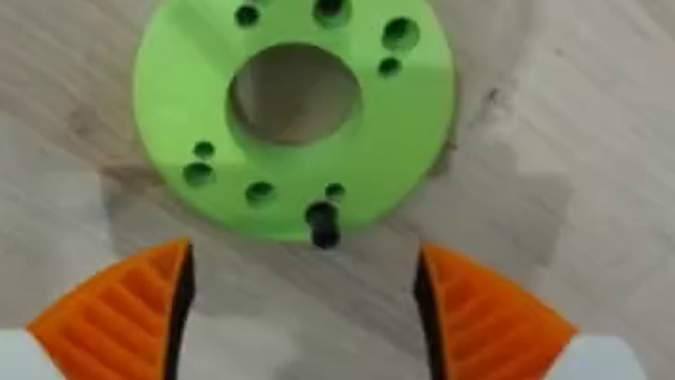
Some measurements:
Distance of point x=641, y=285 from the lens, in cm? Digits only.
25.6
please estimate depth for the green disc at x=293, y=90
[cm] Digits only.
20.7
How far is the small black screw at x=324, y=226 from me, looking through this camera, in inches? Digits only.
8.1
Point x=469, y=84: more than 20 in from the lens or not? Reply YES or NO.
NO.
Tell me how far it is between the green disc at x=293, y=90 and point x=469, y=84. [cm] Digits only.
5.2
